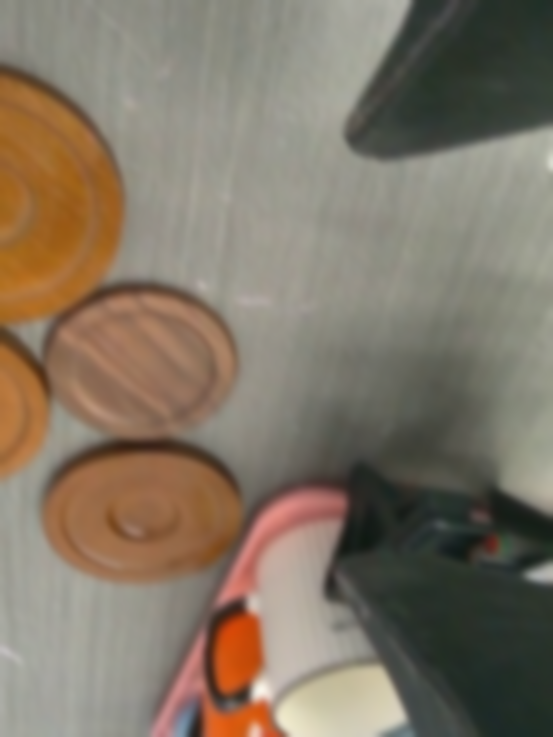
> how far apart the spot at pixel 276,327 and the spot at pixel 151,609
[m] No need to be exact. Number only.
0.23
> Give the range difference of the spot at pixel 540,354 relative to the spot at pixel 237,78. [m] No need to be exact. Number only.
0.11
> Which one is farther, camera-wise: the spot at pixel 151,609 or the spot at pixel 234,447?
spot at pixel 151,609
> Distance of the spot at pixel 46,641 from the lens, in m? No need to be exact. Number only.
0.48
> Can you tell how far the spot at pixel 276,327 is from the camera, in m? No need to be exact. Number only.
0.35
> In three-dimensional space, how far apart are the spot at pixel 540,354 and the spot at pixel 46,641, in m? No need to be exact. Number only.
0.36
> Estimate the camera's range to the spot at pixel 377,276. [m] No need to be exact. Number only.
0.34
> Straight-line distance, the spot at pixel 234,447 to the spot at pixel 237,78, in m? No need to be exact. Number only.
0.19
